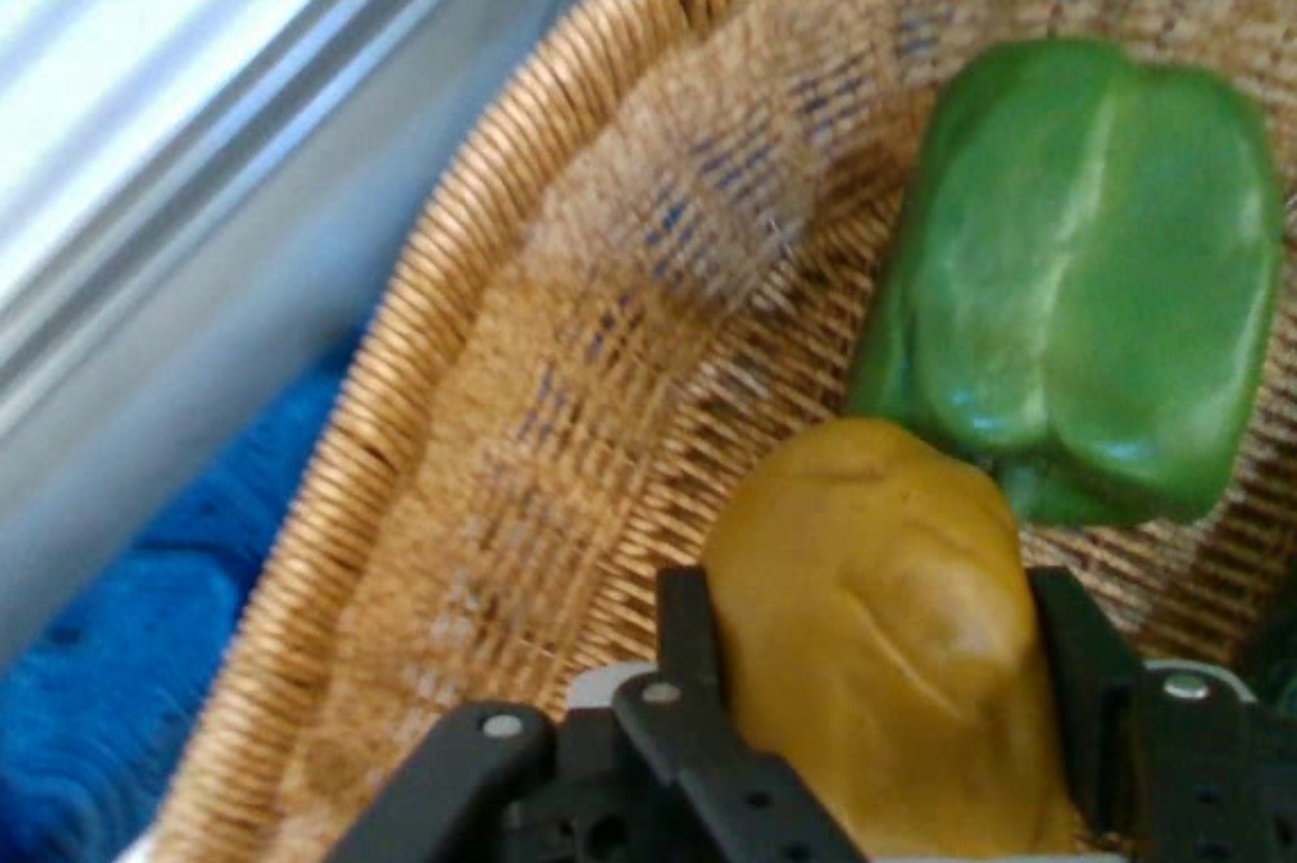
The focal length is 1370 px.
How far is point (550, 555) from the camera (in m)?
0.283
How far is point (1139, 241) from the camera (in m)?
0.224
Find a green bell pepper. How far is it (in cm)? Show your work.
Location: (1080, 280)
Opposite edges: (897, 231), (1268, 340)
Apparent size = sqrt((1268 - 897)^2 + (340 - 231)^2) = 387 px
Real size ≈ 6.1 cm
Depth = focal length * real size / apparent size = 1370 * 6.1 / 387 = 21.6 cm
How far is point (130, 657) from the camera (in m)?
0.536
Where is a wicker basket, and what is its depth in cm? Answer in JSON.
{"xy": [450, 425], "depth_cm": 25.5}
